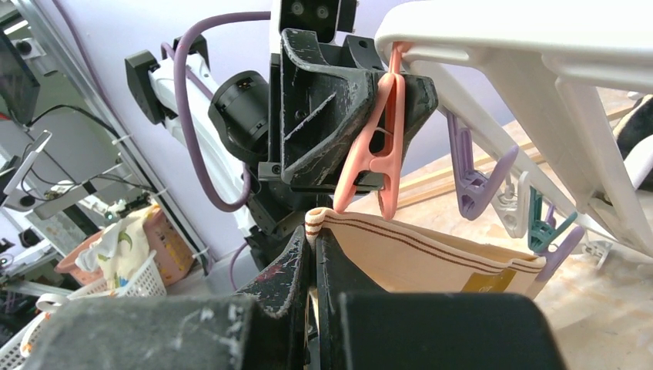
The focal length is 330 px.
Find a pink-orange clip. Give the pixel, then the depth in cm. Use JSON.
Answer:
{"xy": [377, 146], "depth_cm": 13.3}

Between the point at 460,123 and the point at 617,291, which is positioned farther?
the point at 617,291

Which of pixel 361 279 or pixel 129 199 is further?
pixel 129 199

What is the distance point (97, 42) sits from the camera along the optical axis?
647 millimetres

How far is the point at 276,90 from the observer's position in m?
0.21

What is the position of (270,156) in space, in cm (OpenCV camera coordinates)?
(-3.3, -1.8, 19.4)

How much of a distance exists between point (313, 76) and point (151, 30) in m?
0.63

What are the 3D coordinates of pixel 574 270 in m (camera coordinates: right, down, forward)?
(0.269, 0.090, 0.358)

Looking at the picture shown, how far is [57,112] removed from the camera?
0.69m

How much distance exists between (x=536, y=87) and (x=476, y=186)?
0.08 metres

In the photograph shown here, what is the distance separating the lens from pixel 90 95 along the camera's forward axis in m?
0.67

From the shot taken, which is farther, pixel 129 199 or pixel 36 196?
pixel 129 199

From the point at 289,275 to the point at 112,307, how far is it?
0.194 feet

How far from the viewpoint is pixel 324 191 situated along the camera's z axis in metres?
0.19

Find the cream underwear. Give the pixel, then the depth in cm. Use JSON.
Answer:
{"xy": [431, 258], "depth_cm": 15.4}

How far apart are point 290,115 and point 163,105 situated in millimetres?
311

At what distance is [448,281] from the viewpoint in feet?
0.52

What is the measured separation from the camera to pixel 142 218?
0.76 metres

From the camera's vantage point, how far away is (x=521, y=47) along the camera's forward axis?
8.2 centimetres
